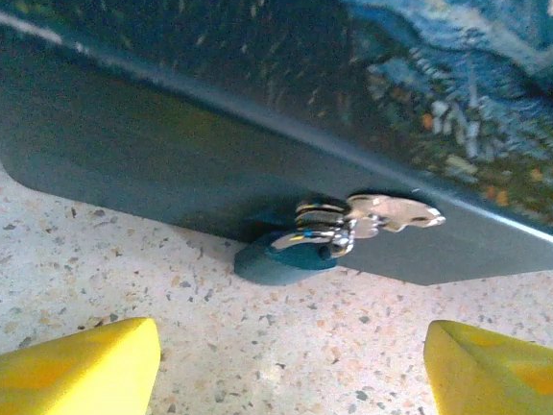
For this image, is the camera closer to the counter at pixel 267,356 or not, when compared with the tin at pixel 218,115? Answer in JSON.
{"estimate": false}

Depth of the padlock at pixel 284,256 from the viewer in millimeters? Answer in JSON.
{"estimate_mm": 105}

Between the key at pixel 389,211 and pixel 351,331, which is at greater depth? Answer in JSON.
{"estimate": "pixel 351,331"}

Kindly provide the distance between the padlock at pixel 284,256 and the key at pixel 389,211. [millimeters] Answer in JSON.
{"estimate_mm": 38}

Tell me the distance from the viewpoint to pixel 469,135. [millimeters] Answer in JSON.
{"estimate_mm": 78}

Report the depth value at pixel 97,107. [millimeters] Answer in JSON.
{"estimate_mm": 55}

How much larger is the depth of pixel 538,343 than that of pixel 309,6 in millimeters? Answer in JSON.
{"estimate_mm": 119}

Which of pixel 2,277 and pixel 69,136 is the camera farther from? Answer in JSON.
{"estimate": "pixel 2,277"}

